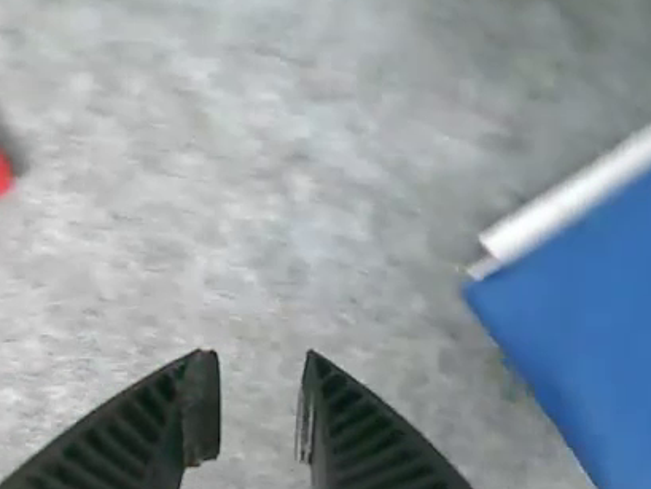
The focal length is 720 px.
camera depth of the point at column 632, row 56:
18.5 cm
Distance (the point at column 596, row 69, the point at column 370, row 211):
6.6 cm
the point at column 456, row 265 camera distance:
20.9 cm
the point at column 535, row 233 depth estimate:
19.2 cm
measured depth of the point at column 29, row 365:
21.8 cm
